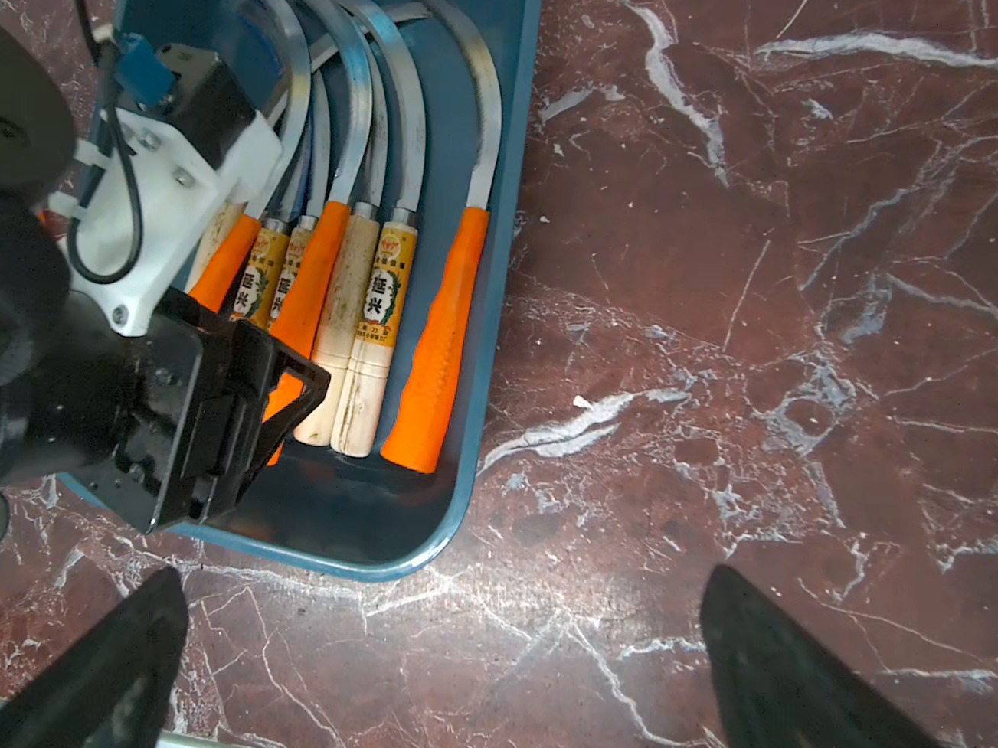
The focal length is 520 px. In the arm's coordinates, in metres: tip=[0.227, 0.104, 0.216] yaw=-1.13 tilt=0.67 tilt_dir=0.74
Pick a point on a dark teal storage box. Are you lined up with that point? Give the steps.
Dark teal storage box: pixel (519, 86)
Where the gripper would land, going straight down: (524, 462)
Offset right in the image ≈ 0.006 m
Offset up in the image ≈ 0.168 m
Image right, in the arm's axes = (cos(yaw), sin(yaw)) = (cos(-1.13), sin(-1.13)) = (0.427, -0.904)
Image up, in the arm's axes = (-sin(yaw), cos(yaw)) = (0.904, 0.427)
Move = offset right × image right + offset up × image up = 0.006 × (0.427, -0.904) + 0.168 × (0.904, 0.427) = (0.154, 0.066) m
Goal = tip + move = (0.227, 0.104) + (0.154, 0.066) = (0.381, 0.170) m
Length of the move = √(0.154² + 0.066²) = 0.168 m
Lined up (within 0.02 m)? 0.168 ≥ 0.02, so no
